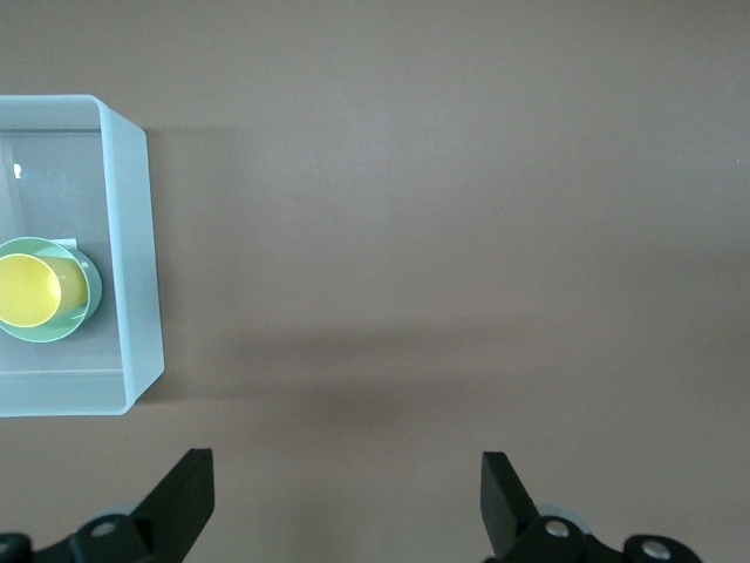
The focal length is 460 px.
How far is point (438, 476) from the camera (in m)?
0.605
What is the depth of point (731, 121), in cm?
54.6
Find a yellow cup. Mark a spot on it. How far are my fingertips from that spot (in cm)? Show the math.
Where the fingertips would meet: pixel (350, 458), depth ≈ 16.4 cm
Yellow cup: pixel (40, 286), depth ≈ 46.6 cm
Forward = object depth - fingertip depth = 46.6 - 16.4 = 30.2 cm
Right of the fingertips ≈ -34.0 cm
Down from the fingertips ≈ -6.2 cm
Total distance = √(forward² + right² + down²) = √(30.2² + (-34.0)² + (-6.2)²) = 45.9 cm
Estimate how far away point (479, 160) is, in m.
0.546
